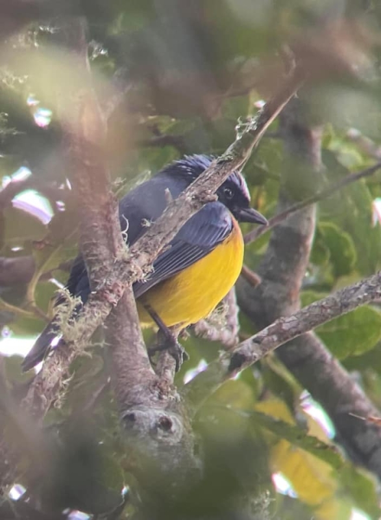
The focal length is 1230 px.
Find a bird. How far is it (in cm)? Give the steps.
Position in the image: (184, 256)
Edges: (24, 369), (246, 184)
Size in pixels = sqrt((246 - 24)^2 + (369 - 184)^2) = 289 px
Real size: about 16.0 cm
Distance = focal length * real size / size in pixels = 1230 * 16.0 / 289 = 68.1 cm
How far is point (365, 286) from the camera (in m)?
0.498
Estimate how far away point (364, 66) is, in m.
0.326
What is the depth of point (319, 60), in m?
0.323
